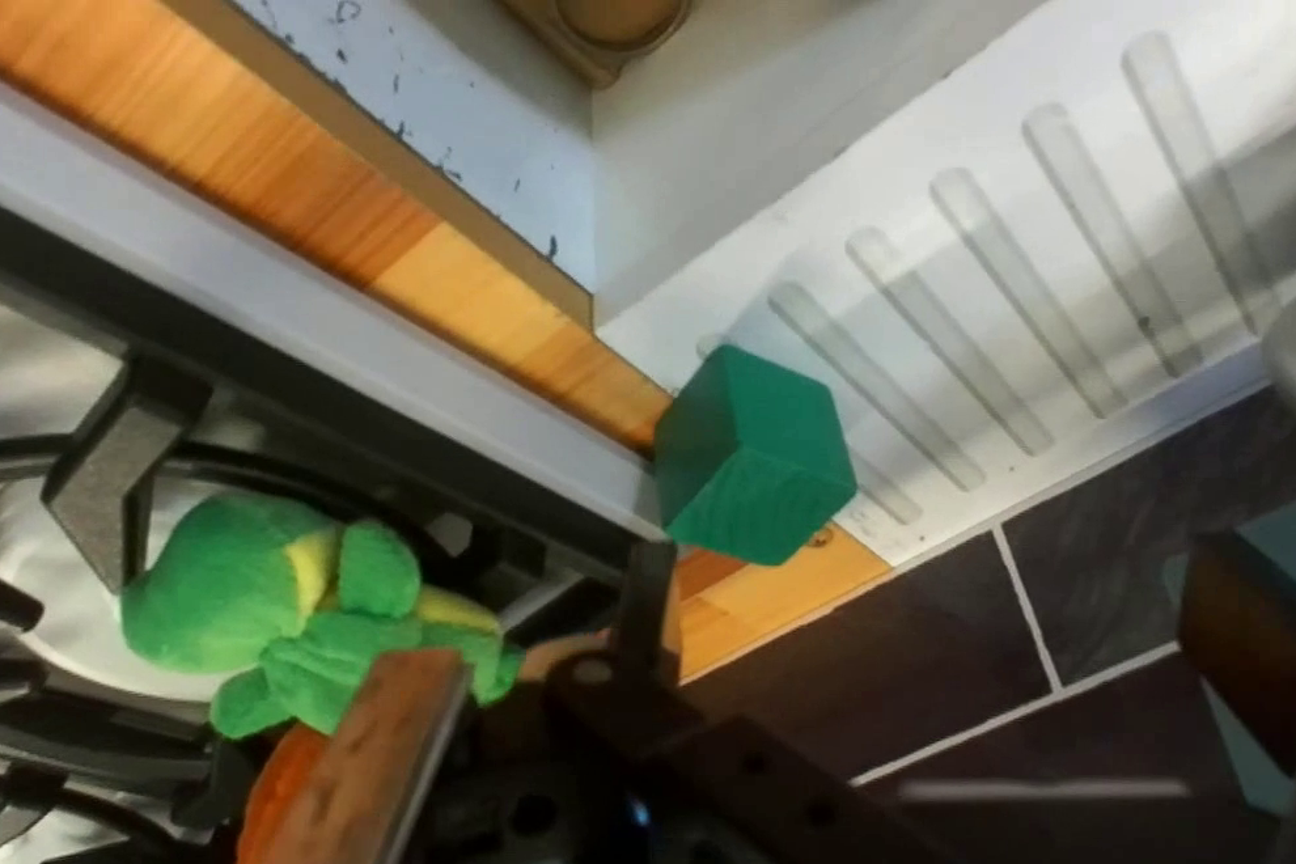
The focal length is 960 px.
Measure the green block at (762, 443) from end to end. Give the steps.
Physical size ≈ 4.0 cm
Edges: (716, 552), (794, 371)
Size in pixels = √((794 − 716)² + (552 − 371)²) = 197 px
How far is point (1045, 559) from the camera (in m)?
0.231
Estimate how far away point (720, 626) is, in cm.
26.7
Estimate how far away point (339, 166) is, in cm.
15.2
